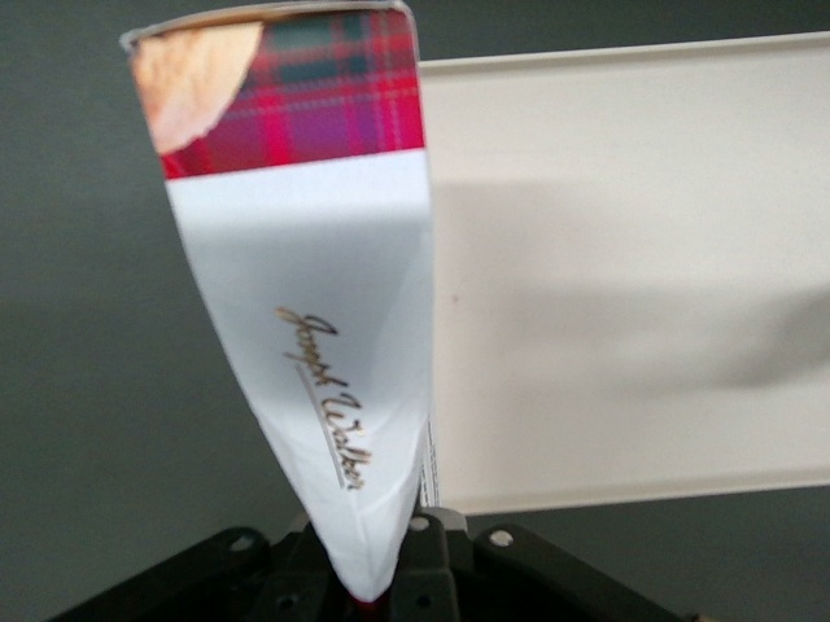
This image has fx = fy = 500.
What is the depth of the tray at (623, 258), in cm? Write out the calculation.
Physical size ≈ 27.5 cm
Edge pixels: (625, 50), (644, 499)
Size in pixels = √((644 - 625)² + (499 - 50)²) = 449 px
Depth = focal length · physical size / size in pixels = 500 · 27.5 / 449 = 30.6 cm
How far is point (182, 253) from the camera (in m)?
0.291
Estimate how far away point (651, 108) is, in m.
0.278
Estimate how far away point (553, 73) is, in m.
0.273
